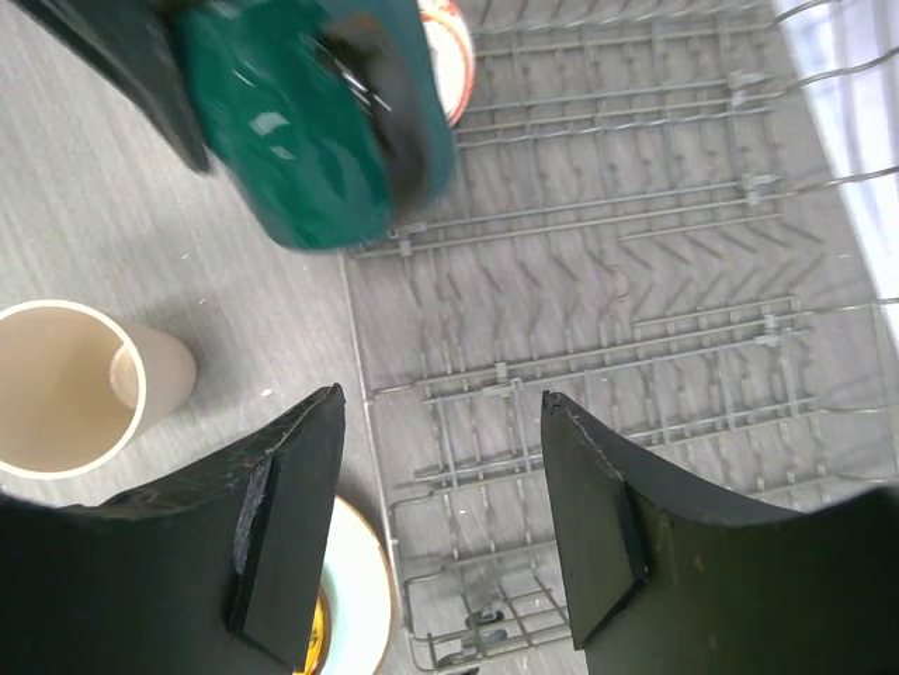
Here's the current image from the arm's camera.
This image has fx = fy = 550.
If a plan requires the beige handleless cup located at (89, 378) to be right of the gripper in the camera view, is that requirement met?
no
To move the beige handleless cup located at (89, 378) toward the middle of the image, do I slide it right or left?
right
